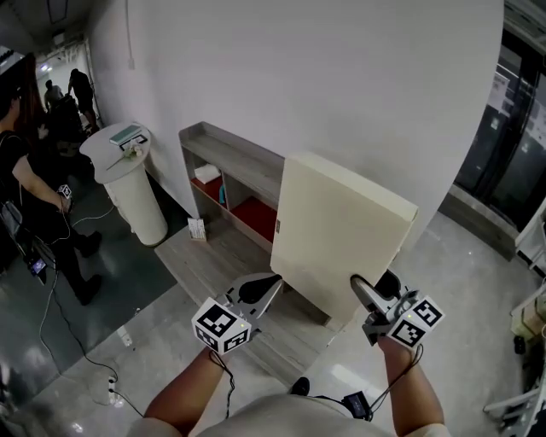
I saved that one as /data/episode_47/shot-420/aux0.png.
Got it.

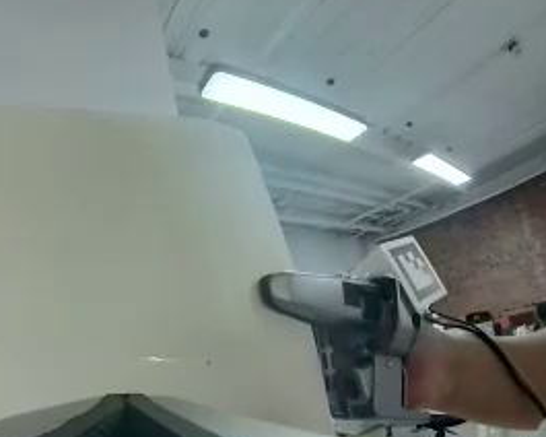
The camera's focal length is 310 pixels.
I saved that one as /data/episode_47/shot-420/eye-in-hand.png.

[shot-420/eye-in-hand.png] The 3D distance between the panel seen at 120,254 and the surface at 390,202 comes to 4651 millimeters.
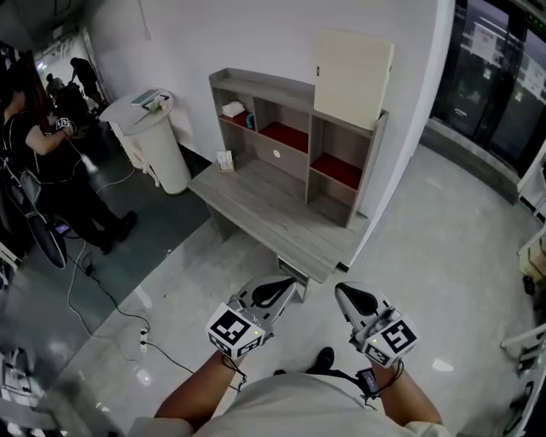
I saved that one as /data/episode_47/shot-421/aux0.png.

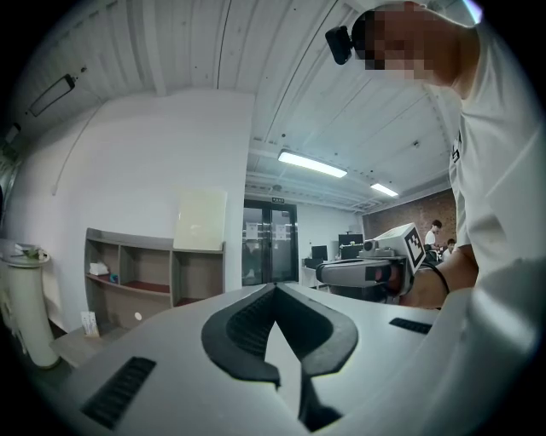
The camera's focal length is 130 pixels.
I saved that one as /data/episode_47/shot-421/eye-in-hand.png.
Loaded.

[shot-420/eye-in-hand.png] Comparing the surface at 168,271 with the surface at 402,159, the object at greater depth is the surface at 402,159.
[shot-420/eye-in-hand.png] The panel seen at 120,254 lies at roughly 176 millimeters from the camera.
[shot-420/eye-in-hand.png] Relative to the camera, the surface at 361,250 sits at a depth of 5657 millimeters.
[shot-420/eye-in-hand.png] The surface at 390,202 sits 4512 millimeters from the camera.
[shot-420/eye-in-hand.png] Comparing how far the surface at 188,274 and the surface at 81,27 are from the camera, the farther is the surface at 81,27.
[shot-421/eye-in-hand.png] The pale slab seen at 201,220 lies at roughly 607 millimeters from the camera.
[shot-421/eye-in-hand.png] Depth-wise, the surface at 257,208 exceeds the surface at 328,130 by 2234 millimeters.
